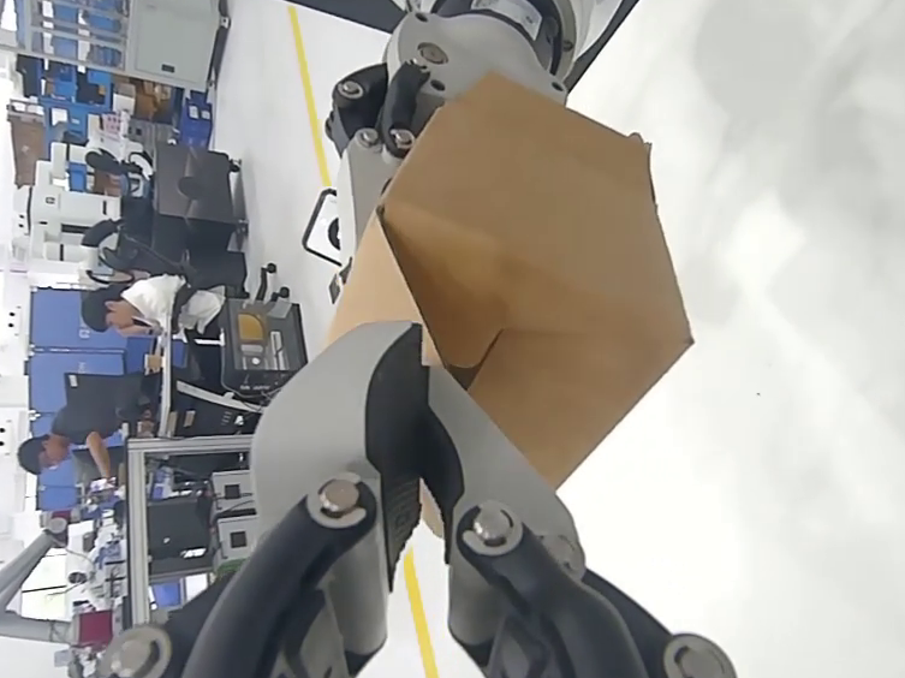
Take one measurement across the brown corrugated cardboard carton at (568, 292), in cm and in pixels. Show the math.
Actual size ≈ 8.3 cm
Edges: (395, 178), (672, 362)
Apparent size = √((672 − 395)² + (362 − 178)²) = 333 px
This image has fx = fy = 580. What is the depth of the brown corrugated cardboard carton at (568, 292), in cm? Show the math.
Depth = focal length × actual size ÷ apparent size = 580 × 8.3 ÷ 333 = 14.5 cm
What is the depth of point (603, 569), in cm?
52.4
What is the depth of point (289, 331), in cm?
320.3
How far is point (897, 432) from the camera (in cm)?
32.4
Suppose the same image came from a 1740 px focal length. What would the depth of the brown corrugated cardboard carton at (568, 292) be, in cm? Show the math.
Depth = focal length × actual size ÷ apparent size = 1740 × 8.3 ÷ 333 = 43.4 cm
